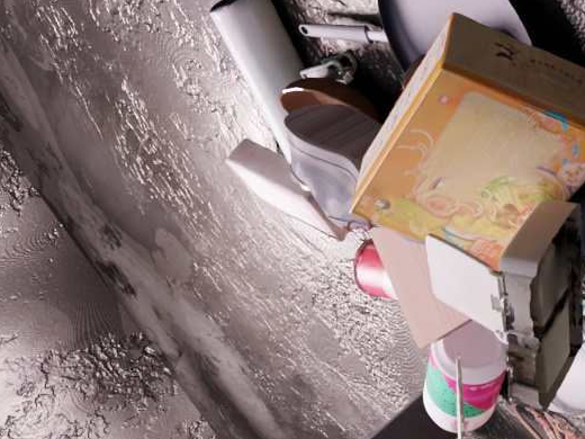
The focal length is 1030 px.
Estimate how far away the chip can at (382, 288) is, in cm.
112.7
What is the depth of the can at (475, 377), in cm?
119.5
